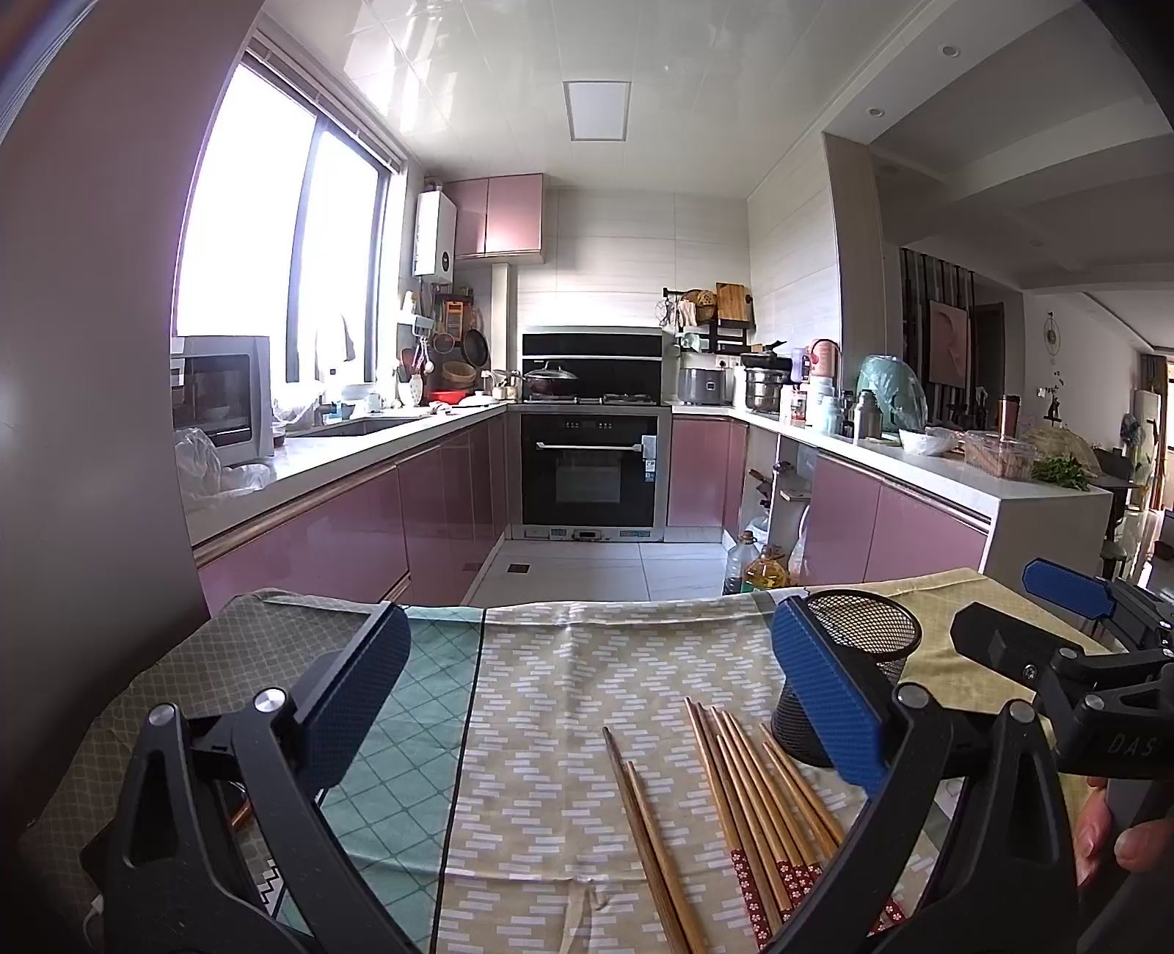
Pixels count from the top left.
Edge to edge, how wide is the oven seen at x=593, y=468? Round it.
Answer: 3 ft, roughly.
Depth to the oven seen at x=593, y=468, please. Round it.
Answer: Looks like 8 ft.
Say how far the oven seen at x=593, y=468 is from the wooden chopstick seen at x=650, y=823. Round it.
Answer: Straight line: 8 ft.
